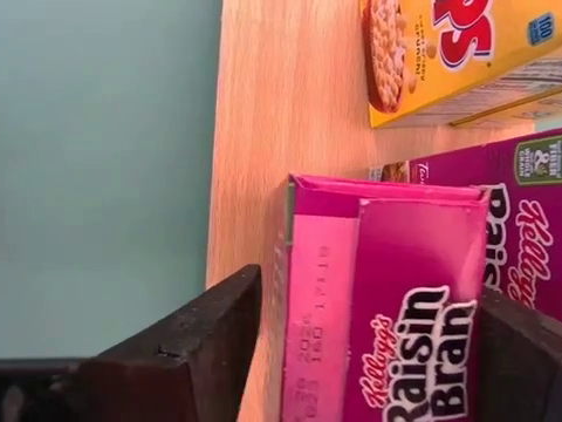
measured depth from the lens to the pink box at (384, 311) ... 7 centimeters
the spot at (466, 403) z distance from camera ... 8 centimeters
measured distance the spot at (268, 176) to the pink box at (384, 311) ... 13 centimeters
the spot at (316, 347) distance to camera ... 7 centimeters
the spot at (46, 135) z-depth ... 21 centimeters
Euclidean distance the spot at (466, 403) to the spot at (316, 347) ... 4 centimeters
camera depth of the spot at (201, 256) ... 23 centimeters
